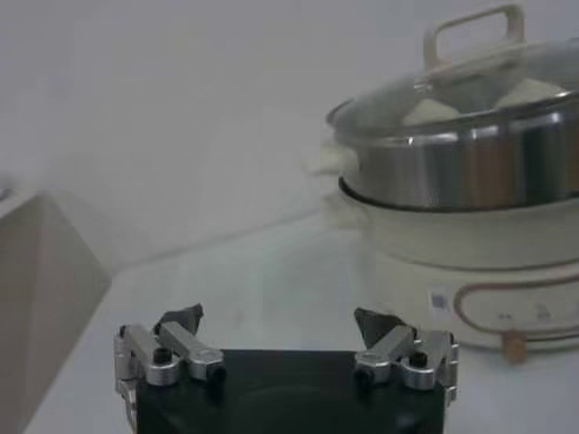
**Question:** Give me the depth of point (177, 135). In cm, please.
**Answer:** 67.9cm.

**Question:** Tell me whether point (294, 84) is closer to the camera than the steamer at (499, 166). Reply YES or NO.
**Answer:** NO.

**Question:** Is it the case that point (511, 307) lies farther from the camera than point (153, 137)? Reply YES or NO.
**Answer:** NO.

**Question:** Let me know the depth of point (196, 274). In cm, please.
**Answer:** 64.7cm.

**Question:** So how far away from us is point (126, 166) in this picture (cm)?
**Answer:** 68.9cm.

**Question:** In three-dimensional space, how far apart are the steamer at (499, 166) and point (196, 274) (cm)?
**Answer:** 49.1cm.

